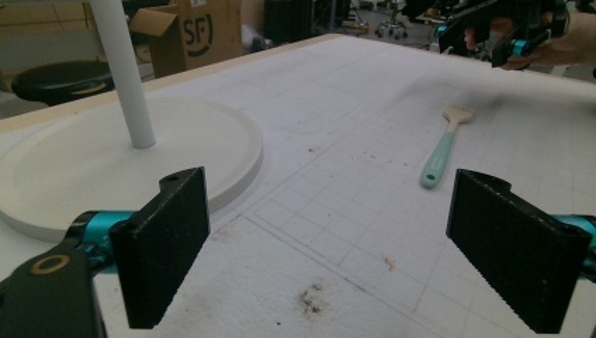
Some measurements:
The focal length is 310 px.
How far into the scene is the spot at pixel [484, 289], counting from the camera?
17.7 centimeters
The spot at pixel [581, 151] or the spot at pixel [241, 262], which one's closer?
The spot at pixel [241, 262]
Tell me the distance from the camera to the spot at pixel [215, 258].
18.6 centimeters
